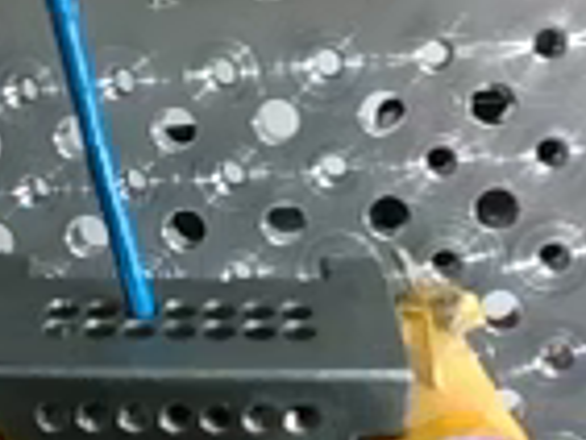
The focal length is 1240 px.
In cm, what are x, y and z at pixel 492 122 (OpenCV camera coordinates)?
(3.7, -1.8, 24.1)

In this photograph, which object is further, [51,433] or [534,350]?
[534,350]

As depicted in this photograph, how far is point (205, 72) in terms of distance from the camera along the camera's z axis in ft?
0.79

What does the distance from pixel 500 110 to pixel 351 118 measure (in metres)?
0.03

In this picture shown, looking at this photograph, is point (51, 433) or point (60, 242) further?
point (60, 242)

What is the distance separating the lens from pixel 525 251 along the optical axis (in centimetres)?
24.5

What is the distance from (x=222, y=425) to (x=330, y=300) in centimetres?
1.8

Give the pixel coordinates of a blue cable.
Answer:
[64,31]

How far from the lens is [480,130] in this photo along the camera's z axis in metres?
0.24

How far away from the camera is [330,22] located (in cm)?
23.8

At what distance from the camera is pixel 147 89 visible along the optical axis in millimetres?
243

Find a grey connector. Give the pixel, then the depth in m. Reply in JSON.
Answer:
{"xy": [172, 359], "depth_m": 0.116}

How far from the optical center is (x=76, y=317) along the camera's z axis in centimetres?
12.3

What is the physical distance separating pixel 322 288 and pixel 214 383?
20 mm

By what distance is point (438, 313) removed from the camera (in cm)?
13.7

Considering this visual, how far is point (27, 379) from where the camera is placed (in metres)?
0.11

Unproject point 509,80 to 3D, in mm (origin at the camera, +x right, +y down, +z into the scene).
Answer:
(40, -26, 238)
